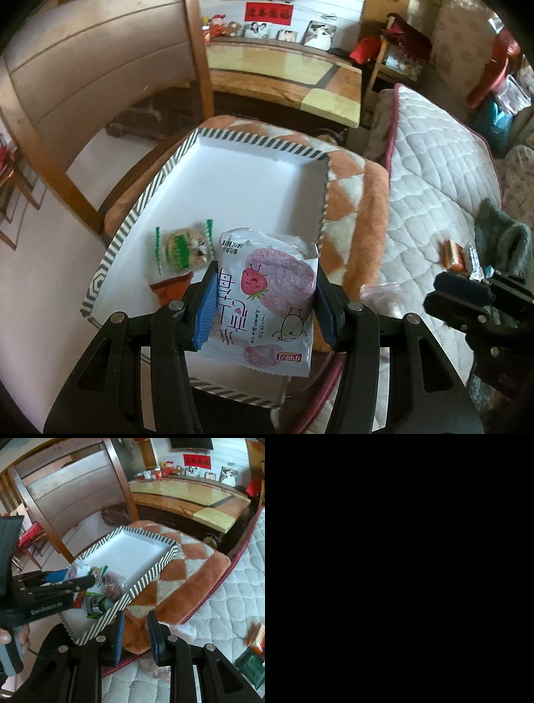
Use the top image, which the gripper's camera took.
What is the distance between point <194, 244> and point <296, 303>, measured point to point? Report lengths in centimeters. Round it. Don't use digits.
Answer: Fifteen centimetres.
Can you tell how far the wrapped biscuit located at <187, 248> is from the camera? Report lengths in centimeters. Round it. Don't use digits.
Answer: Twenty-one centimetres.
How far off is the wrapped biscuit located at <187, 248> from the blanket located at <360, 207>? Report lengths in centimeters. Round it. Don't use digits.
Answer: Twenty-five centimetres.
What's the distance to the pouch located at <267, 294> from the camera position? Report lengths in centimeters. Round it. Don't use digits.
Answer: Ten centimetres.
